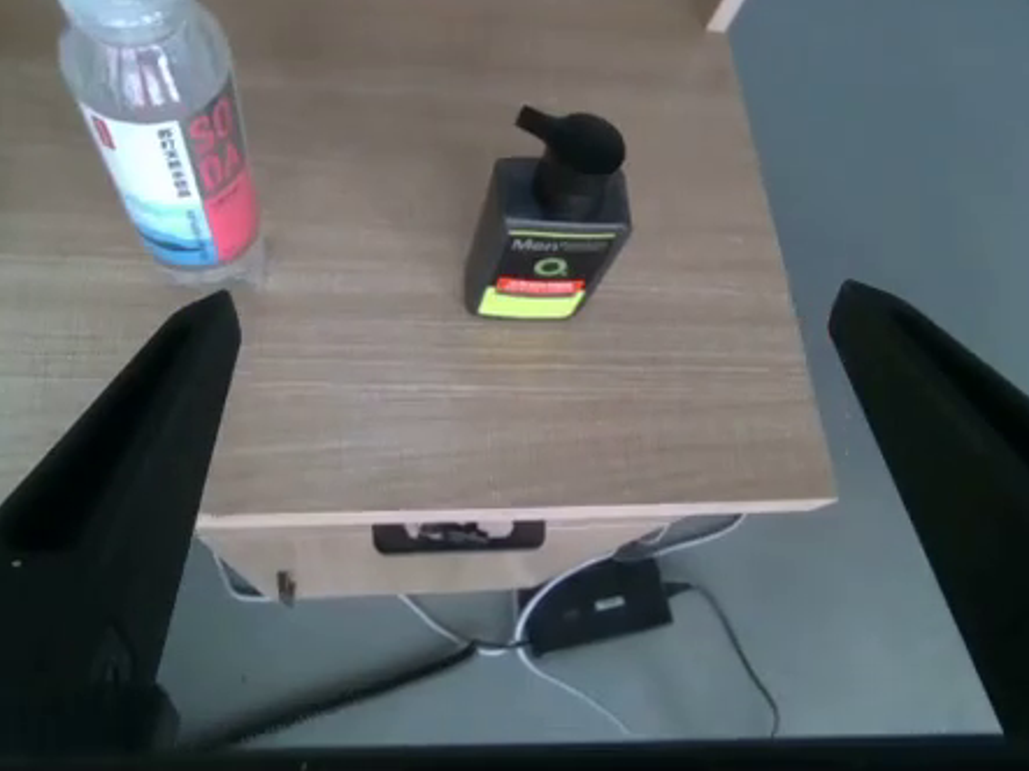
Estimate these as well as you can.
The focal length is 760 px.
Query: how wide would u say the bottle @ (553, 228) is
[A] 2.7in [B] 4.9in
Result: [A] 2.7in
